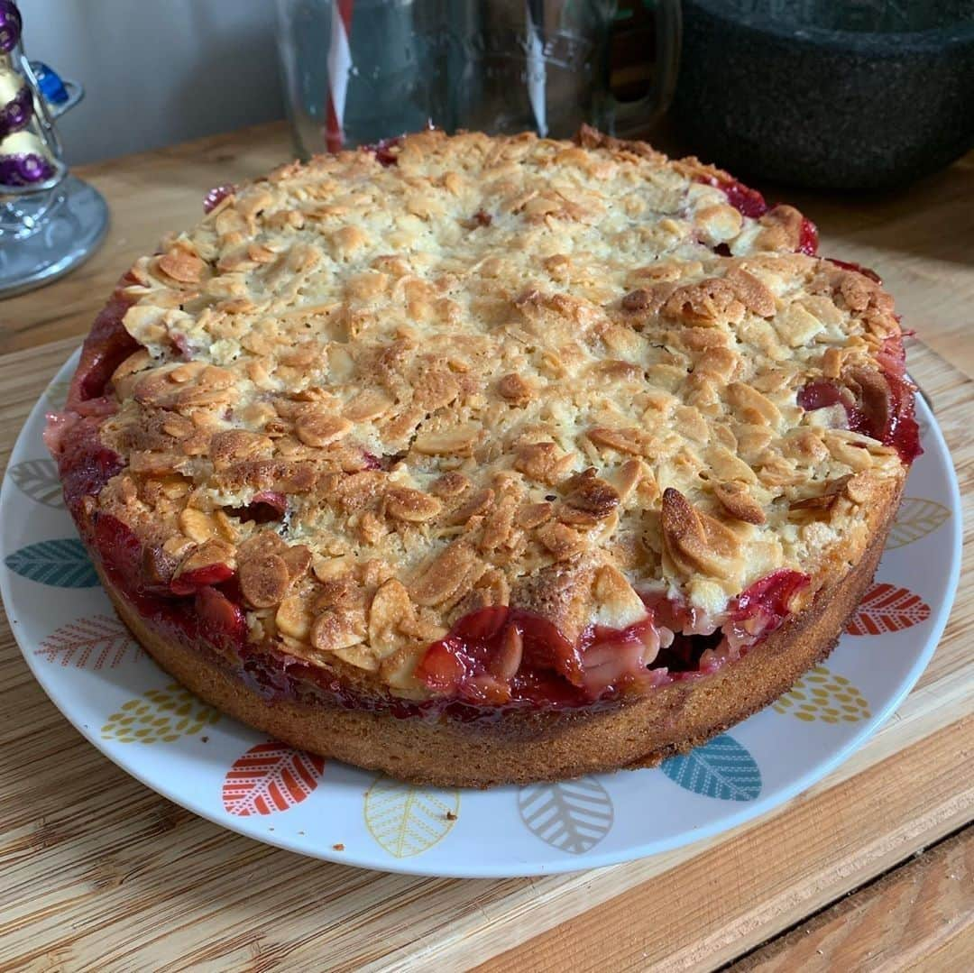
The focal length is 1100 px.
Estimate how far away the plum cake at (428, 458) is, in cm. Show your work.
Endpoints: (43, 436), (917, 436)
Real size ≈ 23.9 cm
Size in pixels = 917 − 43 = 874 px
Depth = focal length × real size / size in pixels = 1100 × 23.9 / 874 = 30.1 cm
